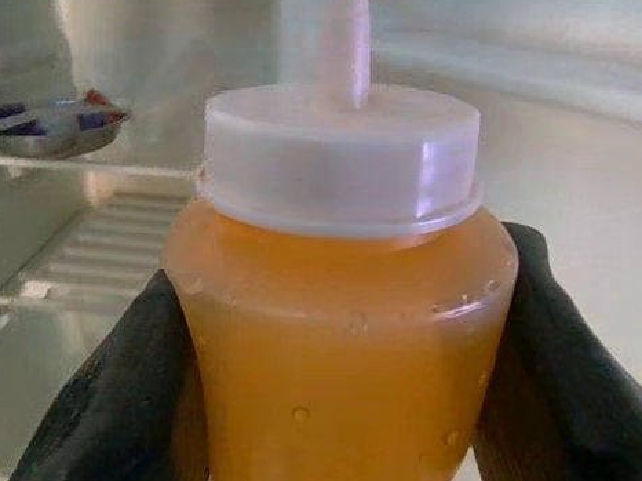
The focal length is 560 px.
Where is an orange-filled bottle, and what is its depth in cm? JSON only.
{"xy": [339, 268], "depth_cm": 6.2}
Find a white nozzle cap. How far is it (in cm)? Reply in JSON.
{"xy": [386, 170], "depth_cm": 5.8}
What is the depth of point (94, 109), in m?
0.594
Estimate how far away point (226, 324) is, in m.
0.064
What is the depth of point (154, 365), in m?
0.062
